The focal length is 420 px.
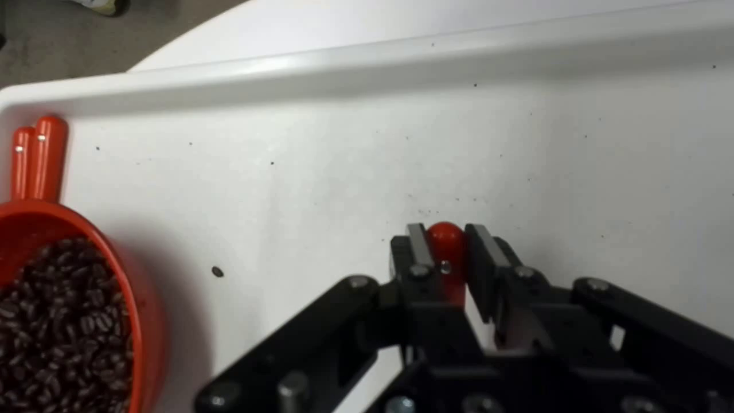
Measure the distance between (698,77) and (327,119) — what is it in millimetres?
172

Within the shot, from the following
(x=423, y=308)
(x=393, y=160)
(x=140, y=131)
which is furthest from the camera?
(x=140, y=131)

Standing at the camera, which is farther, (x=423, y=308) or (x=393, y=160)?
(x=393, y=160)

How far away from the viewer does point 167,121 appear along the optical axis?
26.3 centimetres

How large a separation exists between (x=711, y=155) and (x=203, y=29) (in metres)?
0.279

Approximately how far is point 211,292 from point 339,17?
0.572 feet

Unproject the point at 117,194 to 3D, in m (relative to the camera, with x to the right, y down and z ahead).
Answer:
(-0.159, -0.008, 0.270)

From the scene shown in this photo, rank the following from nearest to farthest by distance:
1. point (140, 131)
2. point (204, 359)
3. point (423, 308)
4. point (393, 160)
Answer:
point (423, 308)
point (393, 160)
point (204, 359)
point (140, 131)

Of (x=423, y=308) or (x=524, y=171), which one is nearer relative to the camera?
(x=423, y=308)

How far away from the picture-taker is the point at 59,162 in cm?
28.4

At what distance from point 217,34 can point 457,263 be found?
210 mm

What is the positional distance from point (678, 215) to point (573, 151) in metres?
0.050

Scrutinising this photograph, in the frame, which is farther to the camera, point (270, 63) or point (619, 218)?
point (270, 63)

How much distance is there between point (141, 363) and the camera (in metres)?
0.196

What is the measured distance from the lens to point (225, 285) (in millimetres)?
241

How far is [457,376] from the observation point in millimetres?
79

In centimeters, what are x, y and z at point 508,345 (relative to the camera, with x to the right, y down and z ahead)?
(4.1, 4.0, 12.1)

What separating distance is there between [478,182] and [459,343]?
0.126 meters

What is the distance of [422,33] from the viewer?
8.84 inches

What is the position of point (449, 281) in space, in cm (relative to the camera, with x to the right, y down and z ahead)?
(3.0, 2.7, 15.3)

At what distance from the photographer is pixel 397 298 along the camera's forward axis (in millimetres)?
121

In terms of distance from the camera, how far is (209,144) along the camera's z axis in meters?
0.252

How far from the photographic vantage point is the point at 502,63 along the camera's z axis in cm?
19.4
